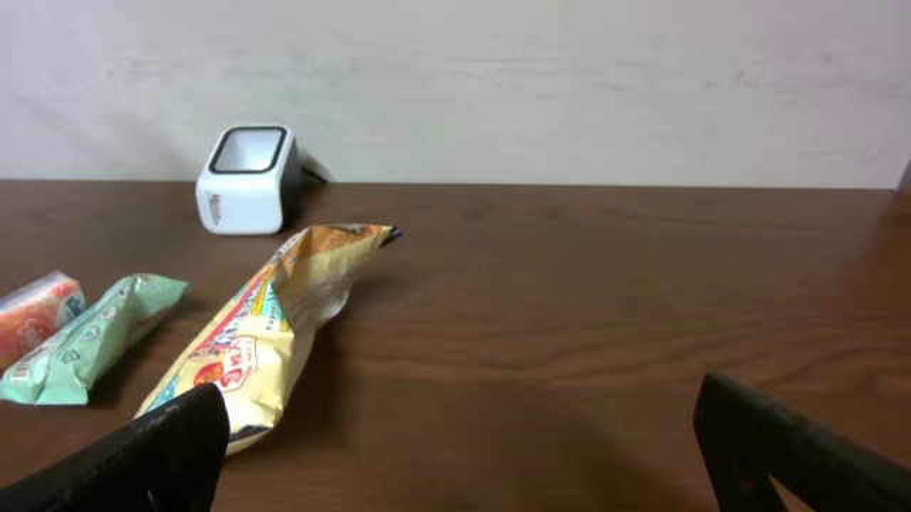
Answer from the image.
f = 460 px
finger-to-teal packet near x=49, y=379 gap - 31.9 cm
